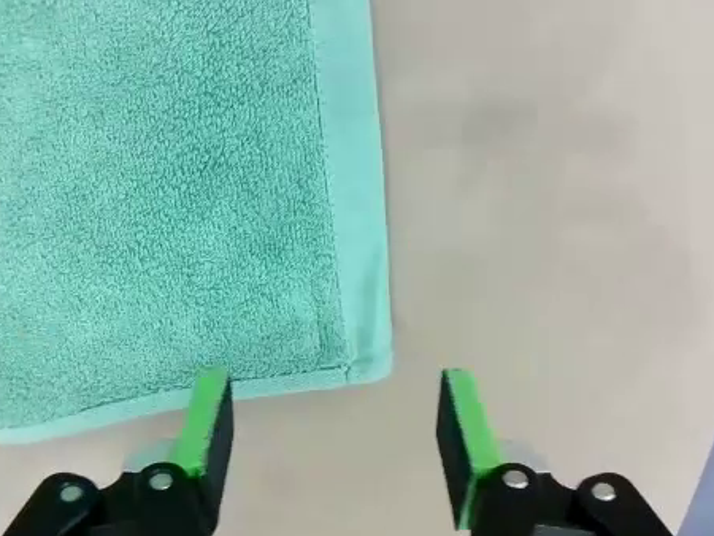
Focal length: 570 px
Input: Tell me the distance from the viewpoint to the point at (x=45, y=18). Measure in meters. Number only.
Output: 0.152
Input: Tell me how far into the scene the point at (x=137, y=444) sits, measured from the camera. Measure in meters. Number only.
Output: 0.213
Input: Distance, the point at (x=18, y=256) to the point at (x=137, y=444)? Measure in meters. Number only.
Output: 0.089
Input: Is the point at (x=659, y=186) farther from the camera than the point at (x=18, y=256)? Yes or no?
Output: Yes
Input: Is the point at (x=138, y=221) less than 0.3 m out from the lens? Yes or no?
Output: Yes
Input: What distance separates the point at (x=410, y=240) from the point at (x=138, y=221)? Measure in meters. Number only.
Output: 0.095
